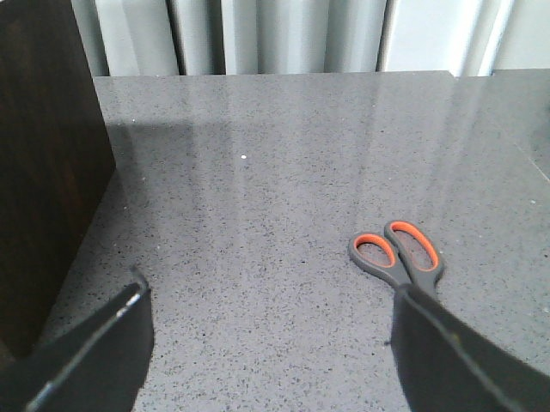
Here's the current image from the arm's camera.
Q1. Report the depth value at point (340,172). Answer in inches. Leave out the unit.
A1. 19

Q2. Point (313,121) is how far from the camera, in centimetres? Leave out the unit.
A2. 59

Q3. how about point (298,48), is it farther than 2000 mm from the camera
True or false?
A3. false

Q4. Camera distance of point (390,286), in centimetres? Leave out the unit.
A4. 36

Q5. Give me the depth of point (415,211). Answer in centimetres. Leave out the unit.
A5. 44

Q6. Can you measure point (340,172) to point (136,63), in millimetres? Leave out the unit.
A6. 402

